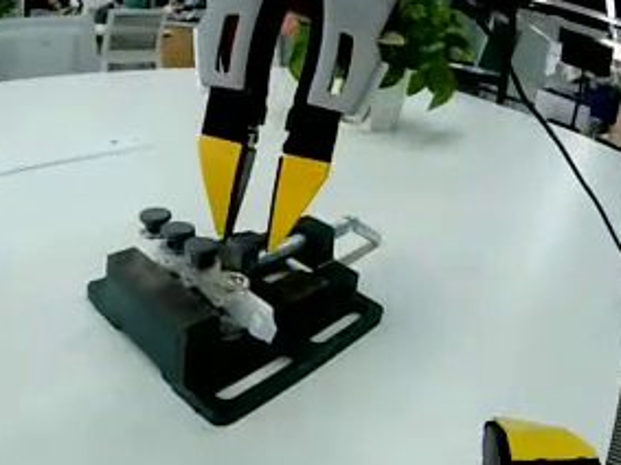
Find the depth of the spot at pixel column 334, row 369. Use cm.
26.2 cm
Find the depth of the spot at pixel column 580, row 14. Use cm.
482.0 cm
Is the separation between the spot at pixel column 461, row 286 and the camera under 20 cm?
no
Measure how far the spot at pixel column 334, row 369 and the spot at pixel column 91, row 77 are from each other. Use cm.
106.1 cm
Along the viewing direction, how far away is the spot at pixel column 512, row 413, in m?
0.249 m
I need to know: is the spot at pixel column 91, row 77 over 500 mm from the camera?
yes
